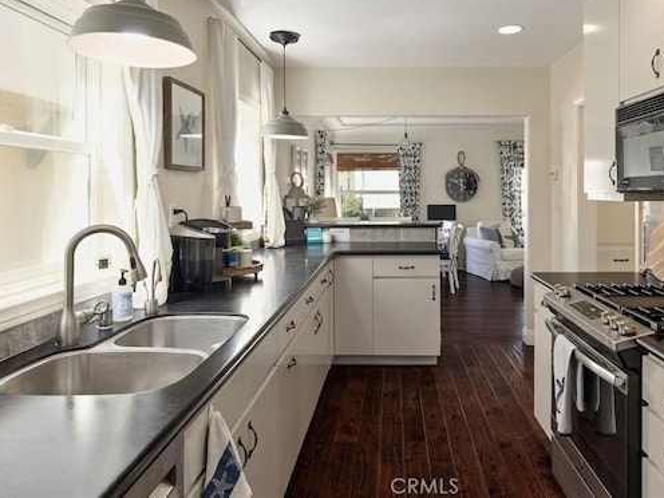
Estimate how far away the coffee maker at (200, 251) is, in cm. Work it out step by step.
Opposite edges: (200, 219), (200, 290)
True size ≈ 33.5 cm
Size in the image = 290 − 219 = 71 px
Focal length ≈ 480 px
Distance = focal length × true size ÷ size in the image = 480 × 33.5 ÷ 71 = 226.5 cm
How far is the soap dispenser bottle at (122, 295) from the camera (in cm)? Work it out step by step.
Opposite edges: (120, 270), (122, 322)
True size ≈ 18.8 cm
Size in the image = √((122 − 120)² + (322 − 270)²) = 52 px
Distance = focal length × true size ÷ size in the image = 480 × 18.8 ÷ 52 = 173.5 cm
